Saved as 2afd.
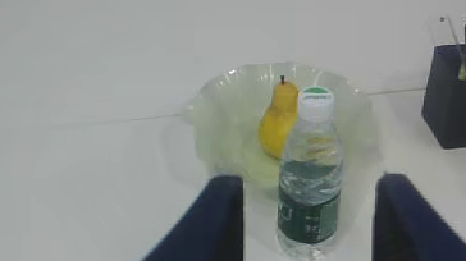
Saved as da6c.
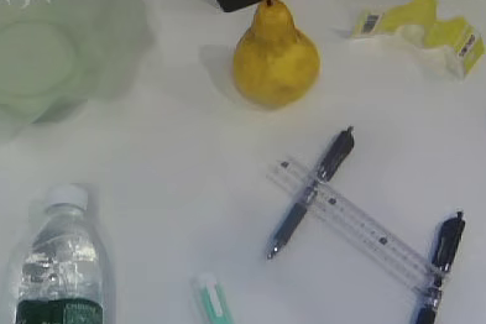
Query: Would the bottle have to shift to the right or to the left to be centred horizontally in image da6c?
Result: Right.
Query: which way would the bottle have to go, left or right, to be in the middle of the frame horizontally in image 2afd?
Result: Left.
